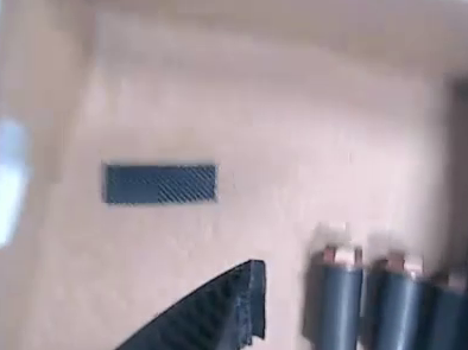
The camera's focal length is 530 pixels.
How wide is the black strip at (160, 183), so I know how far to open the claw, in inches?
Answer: 0.7 in
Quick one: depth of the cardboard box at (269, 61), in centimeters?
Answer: 25.1 cm
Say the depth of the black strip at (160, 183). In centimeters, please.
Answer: 24.4 cm
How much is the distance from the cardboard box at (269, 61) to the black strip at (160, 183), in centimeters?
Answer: 7.6 cm
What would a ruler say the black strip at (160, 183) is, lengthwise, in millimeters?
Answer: 51 mm
